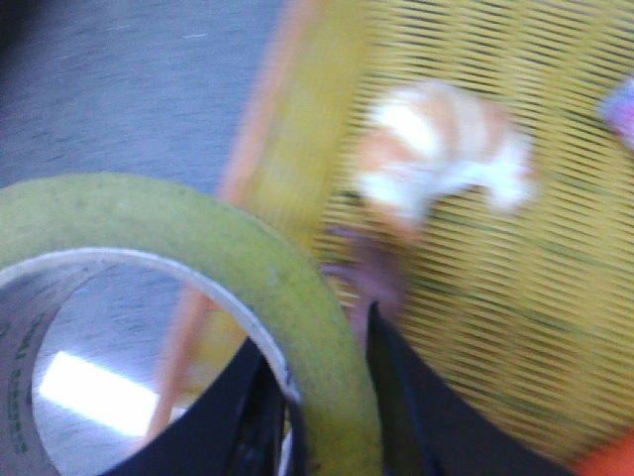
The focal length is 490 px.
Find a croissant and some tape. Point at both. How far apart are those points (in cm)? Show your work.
Croissant: pixel (437, 141), depth ≈ 25.6 cm
Tape: pixel (71, 225), depth ≈ 9.1 cm
Gap across the image ≈ 11.8 cm
Depth gap = 25.6 − 9.1 = 16.5 cm
Straight-line distance = √(gap across the image² + depth gap²) = √(11.8² + 16.5²) = 20.3 cm
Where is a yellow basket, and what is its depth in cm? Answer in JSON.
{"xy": [520, 311], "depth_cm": 27.9}
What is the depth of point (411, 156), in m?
0.260
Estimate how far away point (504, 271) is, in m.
0.284
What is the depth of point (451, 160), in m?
0.256
